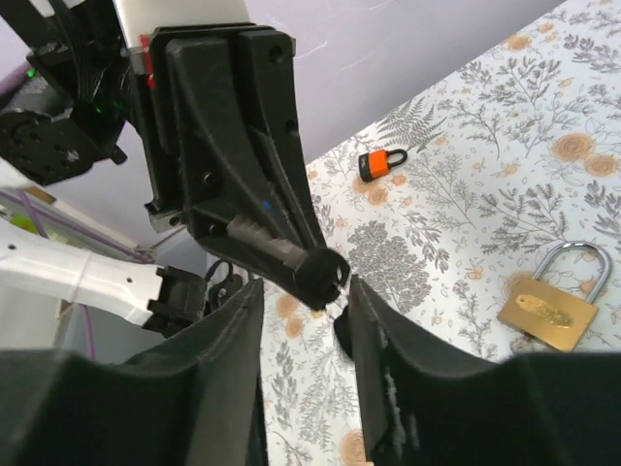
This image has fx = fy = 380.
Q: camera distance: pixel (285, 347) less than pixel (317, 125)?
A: Yes
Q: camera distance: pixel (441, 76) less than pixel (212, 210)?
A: No
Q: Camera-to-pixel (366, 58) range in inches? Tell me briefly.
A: Roughly 24.3in.
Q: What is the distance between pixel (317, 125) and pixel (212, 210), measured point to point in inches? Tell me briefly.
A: About 21.3in.
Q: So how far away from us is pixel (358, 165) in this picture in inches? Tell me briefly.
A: Estimated at 22.8in.
